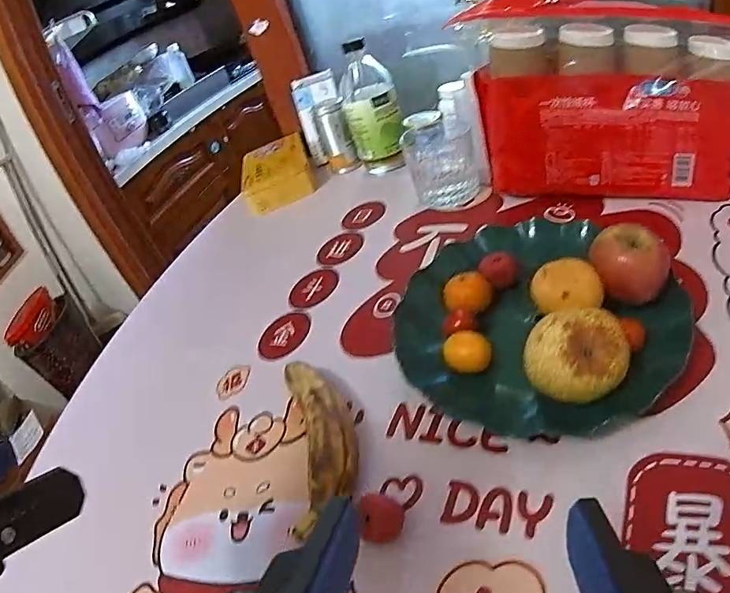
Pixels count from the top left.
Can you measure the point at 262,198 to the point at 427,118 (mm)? 261 mm
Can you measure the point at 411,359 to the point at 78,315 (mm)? 1388 mm
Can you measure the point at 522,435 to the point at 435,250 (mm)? 245 mm
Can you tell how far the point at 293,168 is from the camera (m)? 0.69 m
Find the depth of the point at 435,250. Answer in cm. 50 cm
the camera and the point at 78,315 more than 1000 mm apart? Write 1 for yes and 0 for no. 1
